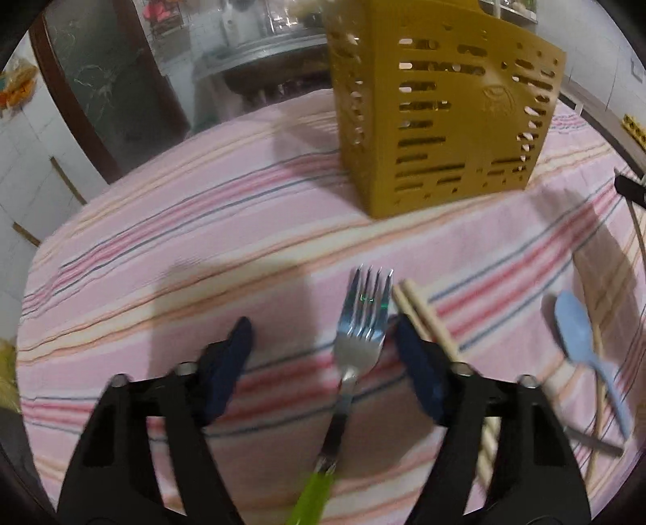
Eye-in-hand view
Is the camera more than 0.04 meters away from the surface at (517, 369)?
Yep
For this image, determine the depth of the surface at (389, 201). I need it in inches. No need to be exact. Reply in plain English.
The surface at (389, 201) appears at a camera distance of 6 inches.
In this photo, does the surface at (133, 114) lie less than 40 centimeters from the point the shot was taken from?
Nope
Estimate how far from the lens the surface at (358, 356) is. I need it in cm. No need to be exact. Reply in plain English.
The surface at (358, 356) sits 11 centimeters from the camera.
